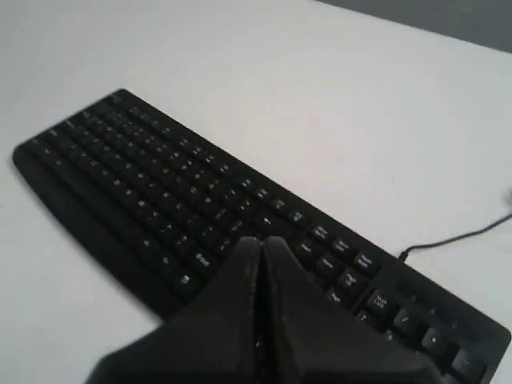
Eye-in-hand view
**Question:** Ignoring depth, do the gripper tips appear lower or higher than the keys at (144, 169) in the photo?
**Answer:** Lower

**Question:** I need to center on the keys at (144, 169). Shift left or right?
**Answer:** Left

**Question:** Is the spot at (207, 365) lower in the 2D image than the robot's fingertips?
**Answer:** Yes

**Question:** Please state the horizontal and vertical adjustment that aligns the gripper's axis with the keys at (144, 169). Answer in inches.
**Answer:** Left 4.0 in / down 1.9 in

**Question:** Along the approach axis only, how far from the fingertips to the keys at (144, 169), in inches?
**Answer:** 9.6 in

